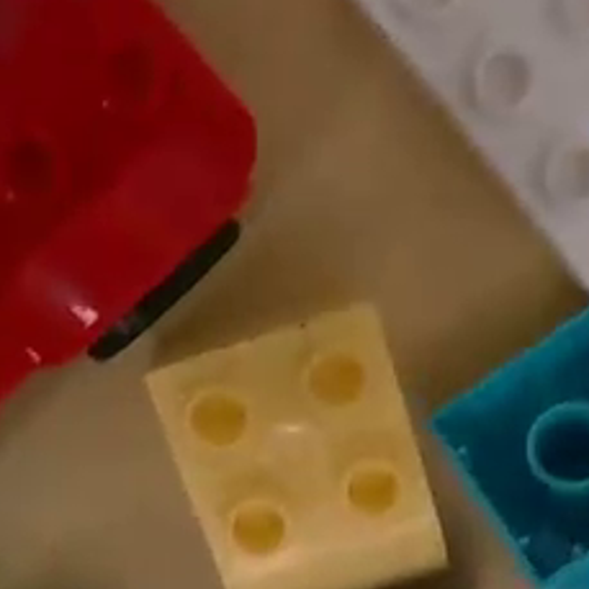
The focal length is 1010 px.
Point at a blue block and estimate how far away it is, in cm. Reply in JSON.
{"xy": [587, 461], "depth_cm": 15.0}
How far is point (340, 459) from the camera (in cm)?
14.1
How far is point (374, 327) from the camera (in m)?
0.138
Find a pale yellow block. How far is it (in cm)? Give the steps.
Position in the image: (284, 423)
Edges: (193, 504), (413, 431)
Apparent size = √((413 - 193)² + (504 - 431)²) = 232 px
Actual size ≈ 3.2 cm
Distance from the camera = focal length × actual size / apparent size = 1010 × 3.2 / 232 = 13.9 cm
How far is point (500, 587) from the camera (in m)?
0.173
